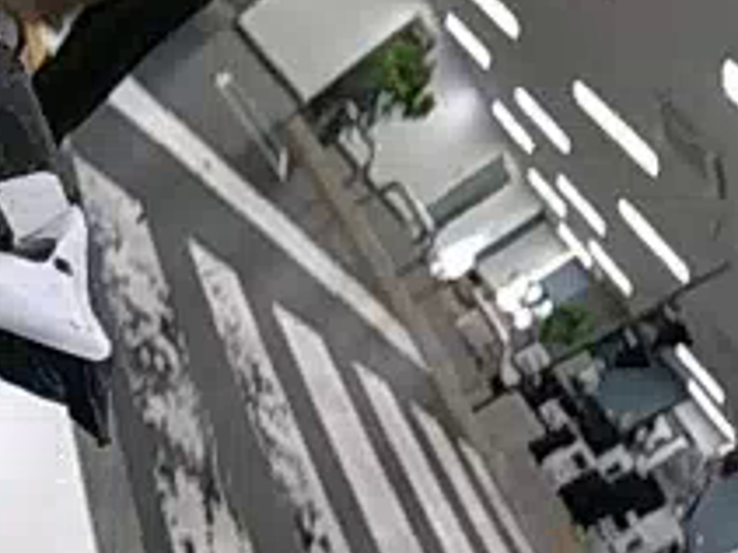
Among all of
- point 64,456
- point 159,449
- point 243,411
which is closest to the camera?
point 64,456

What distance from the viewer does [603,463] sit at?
6996 mm

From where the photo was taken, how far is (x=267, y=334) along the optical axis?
12.057 feet

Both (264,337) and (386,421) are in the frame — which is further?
(386,421)

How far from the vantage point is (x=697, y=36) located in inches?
175.64

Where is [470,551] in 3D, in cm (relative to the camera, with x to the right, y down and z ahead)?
(55.1, 154.9, 439.9)

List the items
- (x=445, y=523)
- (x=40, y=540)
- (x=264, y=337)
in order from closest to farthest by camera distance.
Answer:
(x=40, y=540), (x=264, y=337), (x=445, y=523)

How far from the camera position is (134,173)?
3.363m

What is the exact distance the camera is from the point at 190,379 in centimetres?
259.6

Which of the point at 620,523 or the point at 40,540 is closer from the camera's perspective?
the point at 40,540

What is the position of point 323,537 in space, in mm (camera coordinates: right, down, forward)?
(-173, 954, 2774)

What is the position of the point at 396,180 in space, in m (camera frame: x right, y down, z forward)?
(0.219, -0.855, 6.891)

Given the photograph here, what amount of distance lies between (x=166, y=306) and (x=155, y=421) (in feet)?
2.231

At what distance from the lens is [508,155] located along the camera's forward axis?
6898 mm

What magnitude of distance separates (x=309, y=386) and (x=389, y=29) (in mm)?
4089

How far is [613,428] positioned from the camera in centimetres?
702.7

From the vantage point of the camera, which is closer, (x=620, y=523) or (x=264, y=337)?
(x=264, y=337)

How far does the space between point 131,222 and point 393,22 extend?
4.422 m

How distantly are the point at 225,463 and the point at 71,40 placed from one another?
1390 millimetres

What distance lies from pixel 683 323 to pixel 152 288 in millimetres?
5441

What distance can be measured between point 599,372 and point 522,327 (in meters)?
0.776

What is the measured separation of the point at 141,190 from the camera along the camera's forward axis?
130.95 inches

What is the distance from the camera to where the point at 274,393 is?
3.246 m
